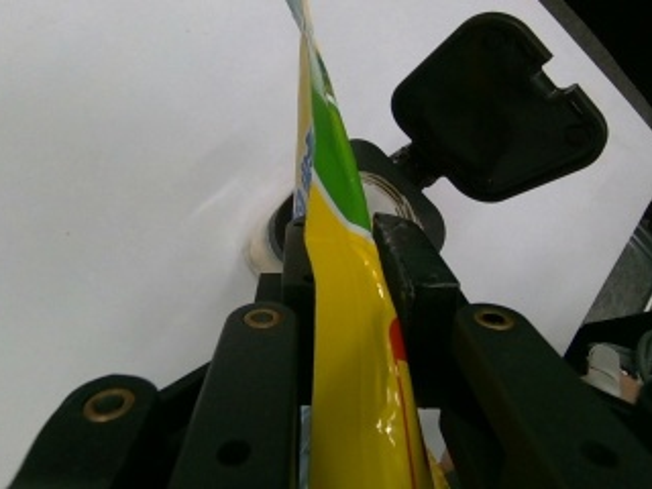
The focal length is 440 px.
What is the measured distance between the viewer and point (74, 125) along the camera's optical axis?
0.810ft

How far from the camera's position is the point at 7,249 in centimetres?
22.6

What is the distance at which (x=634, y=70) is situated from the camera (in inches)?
46.87

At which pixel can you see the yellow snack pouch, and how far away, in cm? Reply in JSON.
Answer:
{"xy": [353, 357], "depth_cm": 7.6}

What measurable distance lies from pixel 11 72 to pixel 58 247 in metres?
0.10

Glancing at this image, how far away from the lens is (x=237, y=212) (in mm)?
274

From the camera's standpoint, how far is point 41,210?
0.23 metres

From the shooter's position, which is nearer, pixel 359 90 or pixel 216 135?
pixel 216 135

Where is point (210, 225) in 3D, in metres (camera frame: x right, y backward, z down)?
(-0.070, -0.267, -0.012)

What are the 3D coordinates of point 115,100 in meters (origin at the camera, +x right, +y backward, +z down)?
(-0.126, -0.257, -0.086)

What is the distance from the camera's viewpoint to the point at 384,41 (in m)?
0.33

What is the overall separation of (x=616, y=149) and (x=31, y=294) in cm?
46.2

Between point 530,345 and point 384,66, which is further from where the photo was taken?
point 384,66

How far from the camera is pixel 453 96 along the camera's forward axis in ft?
0.62

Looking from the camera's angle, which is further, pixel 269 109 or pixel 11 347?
pixel 269 109

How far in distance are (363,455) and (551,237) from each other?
34.5cm

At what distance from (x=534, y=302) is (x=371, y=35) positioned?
237mm

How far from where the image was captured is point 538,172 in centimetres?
18.9
